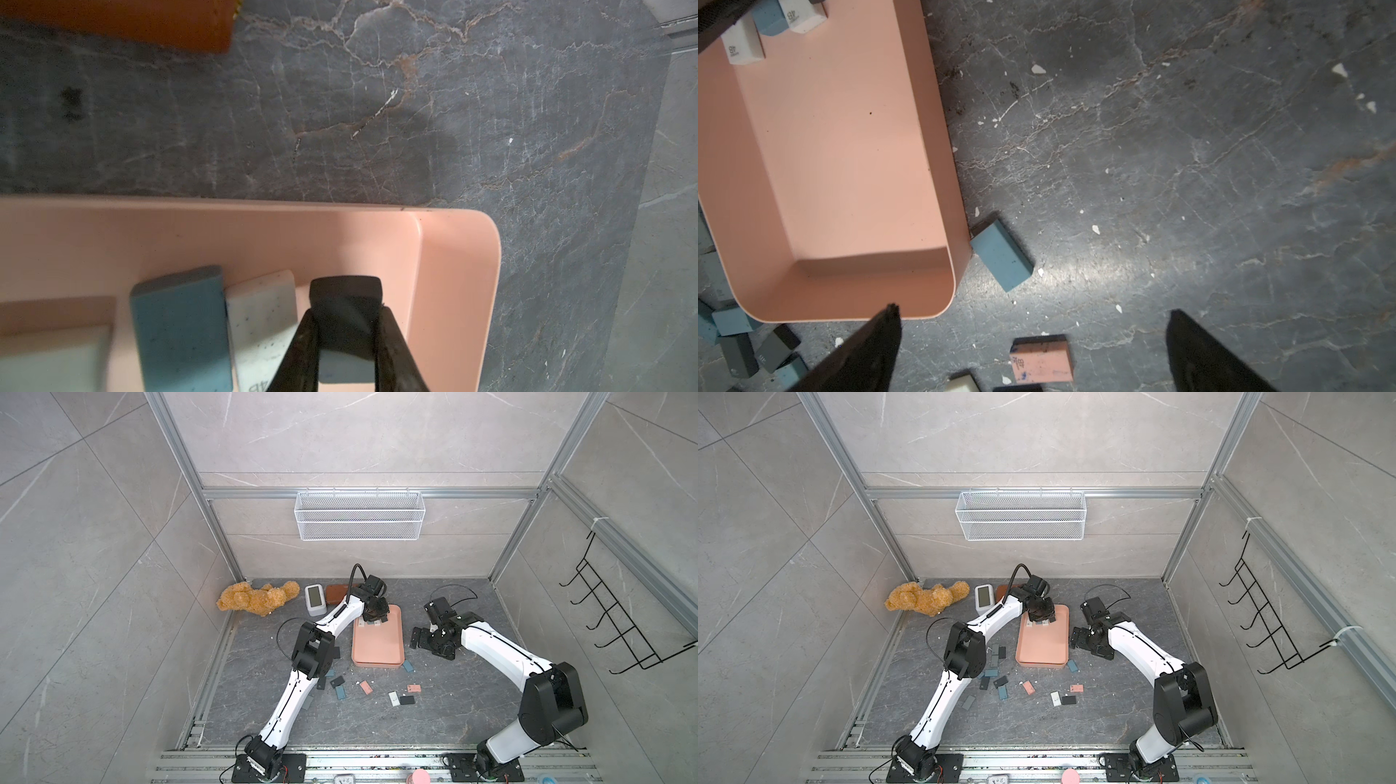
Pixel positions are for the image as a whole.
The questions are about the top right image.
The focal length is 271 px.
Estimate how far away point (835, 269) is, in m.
0.23
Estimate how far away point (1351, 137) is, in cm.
15.2
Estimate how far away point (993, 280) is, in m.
0.21
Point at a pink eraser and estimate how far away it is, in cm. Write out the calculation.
Pixel: (1042, 361)
Endpoints: (1011, 365), (1070, 361)
Size in pixels = sqrt((1070 - 1011)^2 + (365 - 361)^2) = 59 px
Physical size: about 4.5 cm
Depth = focal length * physical size / size in pixels = 271 * 4.5 / 59 = 20.7 cm
